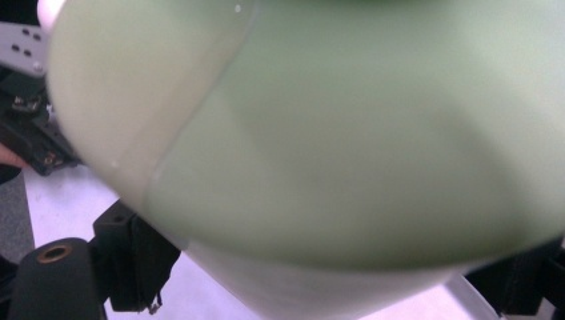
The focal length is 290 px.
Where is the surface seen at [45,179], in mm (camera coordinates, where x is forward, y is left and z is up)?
(298, 245, -21)

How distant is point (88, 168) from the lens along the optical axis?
30.3 cm

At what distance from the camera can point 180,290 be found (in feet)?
0.78

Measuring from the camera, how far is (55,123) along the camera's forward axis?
266 mm

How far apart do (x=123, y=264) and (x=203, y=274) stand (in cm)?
19.3

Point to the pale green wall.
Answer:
[347,154]

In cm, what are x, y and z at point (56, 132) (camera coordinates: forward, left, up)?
(25.8, 20.3, 2.4)

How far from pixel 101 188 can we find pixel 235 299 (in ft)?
0.58

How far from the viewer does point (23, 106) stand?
0.25 meters

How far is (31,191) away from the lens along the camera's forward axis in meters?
0.29

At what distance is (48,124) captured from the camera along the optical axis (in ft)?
0.84

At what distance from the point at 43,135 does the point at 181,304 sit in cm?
18.9

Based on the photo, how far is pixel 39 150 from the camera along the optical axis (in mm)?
245

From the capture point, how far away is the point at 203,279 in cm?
24.2
